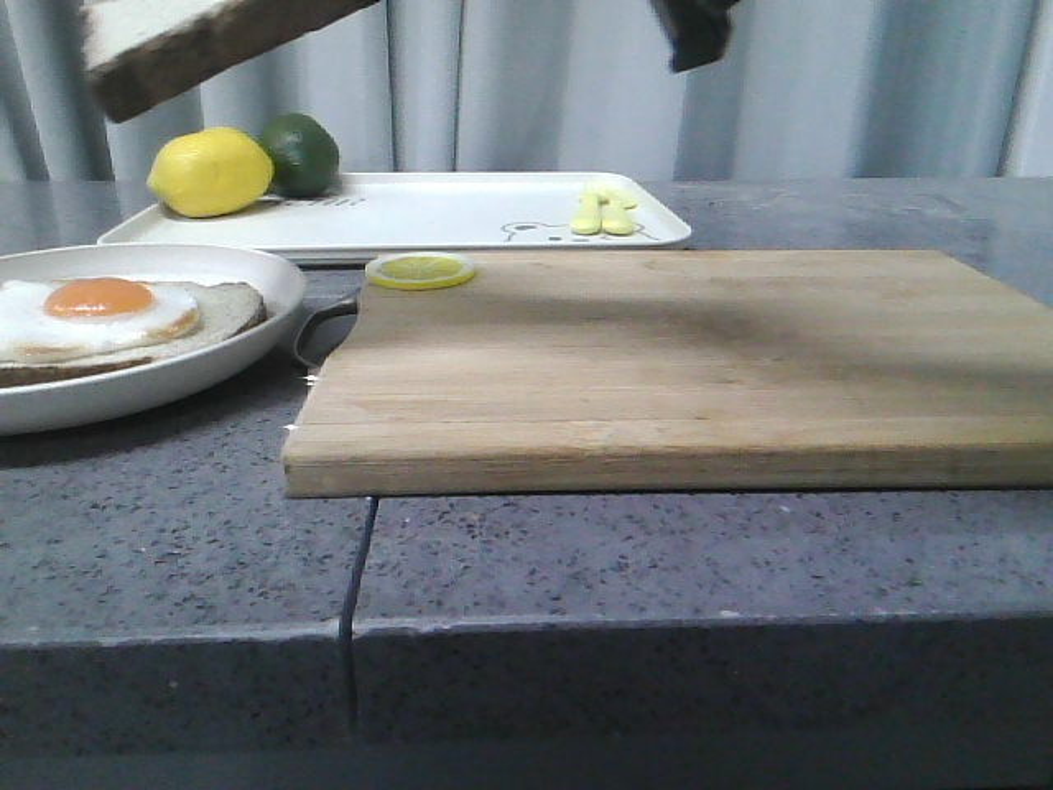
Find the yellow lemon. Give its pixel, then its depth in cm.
(208, 173), 58.6 cm
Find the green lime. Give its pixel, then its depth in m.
(305, 152), 0.650 m
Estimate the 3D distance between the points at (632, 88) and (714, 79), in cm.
9.0
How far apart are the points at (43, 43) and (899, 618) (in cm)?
85.3
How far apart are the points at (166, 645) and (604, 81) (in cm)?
73.0
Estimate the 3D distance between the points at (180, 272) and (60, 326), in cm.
11.3
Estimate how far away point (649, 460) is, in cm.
25.5
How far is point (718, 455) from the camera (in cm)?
25.5
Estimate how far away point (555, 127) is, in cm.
84.5
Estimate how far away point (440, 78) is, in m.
0.752
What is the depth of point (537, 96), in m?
0.815
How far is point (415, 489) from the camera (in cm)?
25.7
